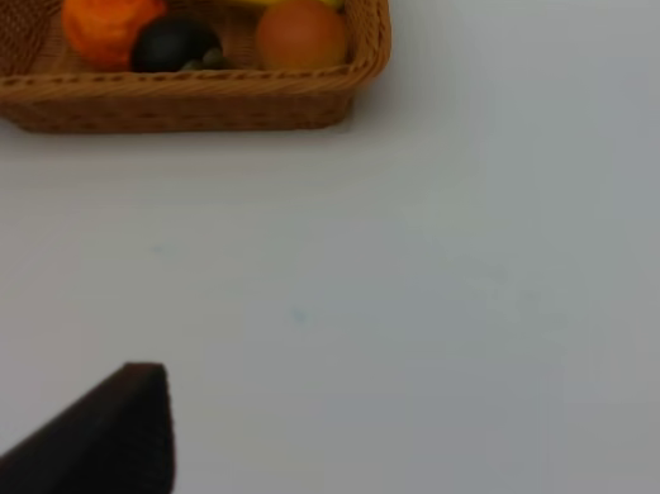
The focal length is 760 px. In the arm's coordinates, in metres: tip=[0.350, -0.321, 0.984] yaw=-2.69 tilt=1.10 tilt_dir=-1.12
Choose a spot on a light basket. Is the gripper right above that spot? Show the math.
Light basket: pixel (191, 104)
Where the gripper would land: below the image
Error right in the image ≈ -0.143 m
Error up in the image ≈ 0.320 m
Image right, in the arm's axes = (cos(yaw), sin(yaw)) = (cos(-2.69), sin(-2.69)) = (-0.900, -0.436)
Image up, in the arm's axes = (-sin(yaw), cos(yaw)) = (0.436, -0.900)
Move = error right × image right + error up × image up = -0.143 × (-0.900, -0.436) + 0.320 × (0.436, -0.900) = (0.268, -0.226) m
Target = tip + move = (0.350, -0.321) + (0.268, -0.226) = (0.618, -0.547) m
Length of the move = √(0.268² + (-0.226)²) = 0.351 m
Lined up (within 0.02 m)? 0.351 ≥ 0.02, so no
